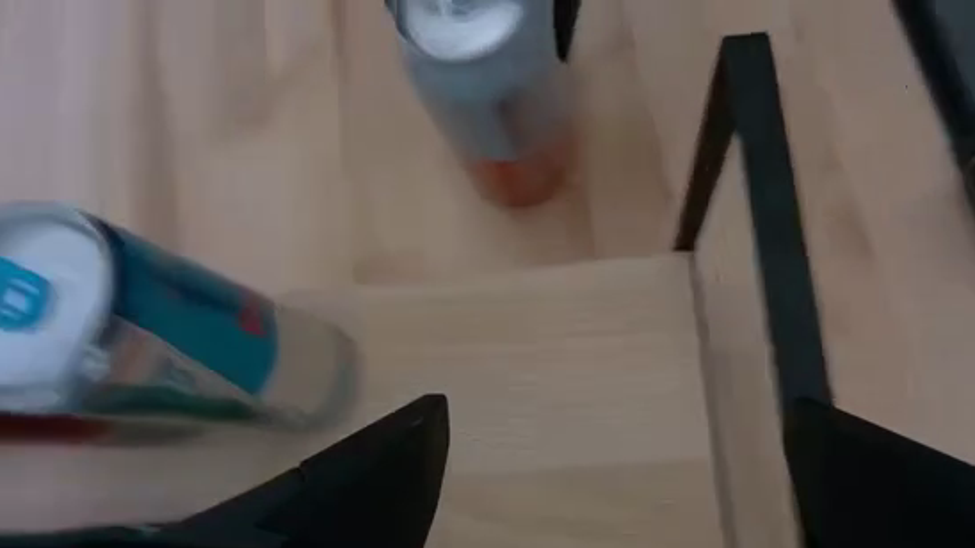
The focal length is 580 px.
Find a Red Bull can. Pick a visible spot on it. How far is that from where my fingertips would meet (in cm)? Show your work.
Where the fingertips would meet: pixel (623, 426), depth ≈ 11.0 cm
Red Bull can: pixel (484, 64), depth ≈ 22.0 cm
Forward = object depth − fingertip depth = 22.0 − 11.0 = 11.0 cm
Right of the fingertips ≈ -4.3 cm
Down from the fingertips ≈ -11.9 cm
Distance = √(forward² + right² + down²) = √(11.0² + (-4.3)² + (-11.9)²) = 16.8 cm
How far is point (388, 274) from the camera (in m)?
0.33
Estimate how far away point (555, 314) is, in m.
0.27
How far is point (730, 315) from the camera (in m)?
0.27
